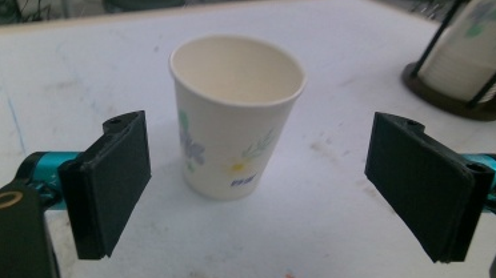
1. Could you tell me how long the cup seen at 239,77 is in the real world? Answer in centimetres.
9.5 centimetres.
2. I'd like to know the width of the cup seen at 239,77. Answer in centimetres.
5.7 centimetres.
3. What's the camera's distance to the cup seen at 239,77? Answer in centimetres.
17.7 centimetres.
